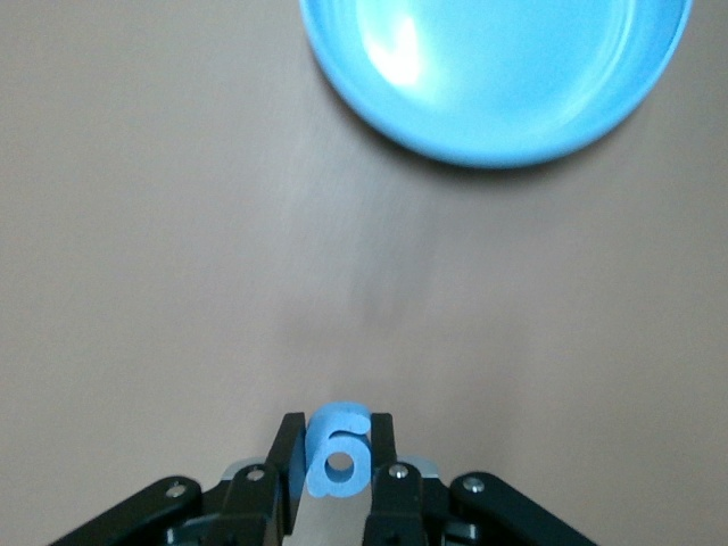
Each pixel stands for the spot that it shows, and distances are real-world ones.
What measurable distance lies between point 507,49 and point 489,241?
0.105 meters

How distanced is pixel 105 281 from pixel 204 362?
0.072 meters

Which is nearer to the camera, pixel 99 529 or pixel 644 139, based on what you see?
pixel 99 529

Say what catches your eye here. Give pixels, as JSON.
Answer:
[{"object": "blue letter", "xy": [338, 458]}]

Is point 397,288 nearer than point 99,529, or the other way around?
point 99,529

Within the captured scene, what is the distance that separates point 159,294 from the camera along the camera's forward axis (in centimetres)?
24.4

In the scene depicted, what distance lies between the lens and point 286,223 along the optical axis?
243 millimetres

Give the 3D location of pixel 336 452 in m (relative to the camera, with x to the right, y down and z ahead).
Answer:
(-0.010, 0.057, 0.141)

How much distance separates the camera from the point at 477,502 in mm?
102

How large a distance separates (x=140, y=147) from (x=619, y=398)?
11.83 inches

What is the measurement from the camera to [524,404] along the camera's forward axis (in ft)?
0.788

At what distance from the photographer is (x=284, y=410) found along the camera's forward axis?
0.793 feet

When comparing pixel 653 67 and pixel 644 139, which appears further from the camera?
pixel 644 139

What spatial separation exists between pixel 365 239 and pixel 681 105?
0.190m

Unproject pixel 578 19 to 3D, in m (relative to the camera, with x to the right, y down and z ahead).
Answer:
(0.115, -0.139, 0.237)

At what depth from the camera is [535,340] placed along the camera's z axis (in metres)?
0.240

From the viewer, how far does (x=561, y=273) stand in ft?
0.790

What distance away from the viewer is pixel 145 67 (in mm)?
246
